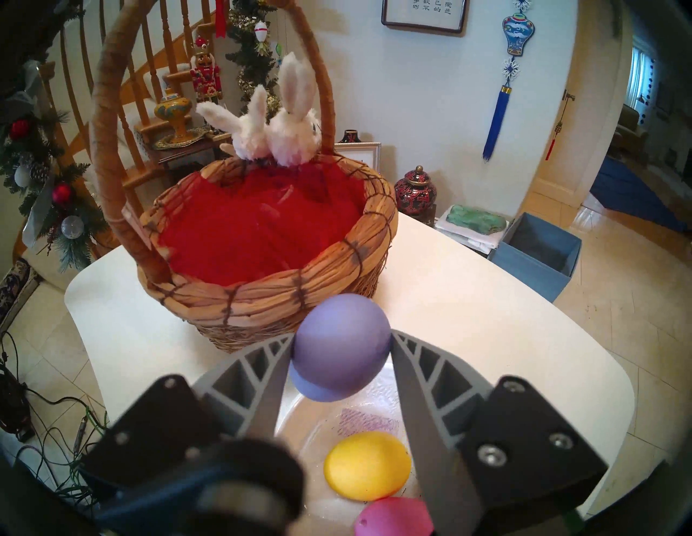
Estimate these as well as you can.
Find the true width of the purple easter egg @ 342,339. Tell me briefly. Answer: Something like 40 millimeters.
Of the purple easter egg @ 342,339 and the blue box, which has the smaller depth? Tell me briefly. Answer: The purple easter egg is the nearer one.
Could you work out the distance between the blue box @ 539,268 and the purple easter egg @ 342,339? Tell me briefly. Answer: I'd say 1230 millimeters.
